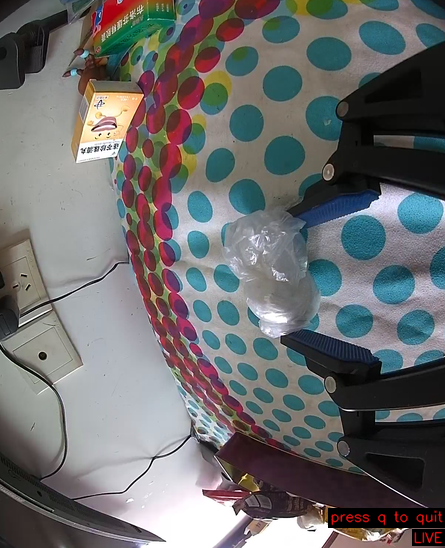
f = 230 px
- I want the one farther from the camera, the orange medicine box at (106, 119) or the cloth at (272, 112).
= orange medicine box
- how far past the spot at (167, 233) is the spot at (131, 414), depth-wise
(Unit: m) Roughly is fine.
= 0.10
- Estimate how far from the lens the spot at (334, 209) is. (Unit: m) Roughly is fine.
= 0.08
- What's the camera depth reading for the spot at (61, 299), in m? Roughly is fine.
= 0.22
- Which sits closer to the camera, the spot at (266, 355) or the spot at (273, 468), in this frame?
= spot at (266, 355)
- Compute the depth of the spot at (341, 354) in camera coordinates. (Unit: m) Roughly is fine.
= 0.07
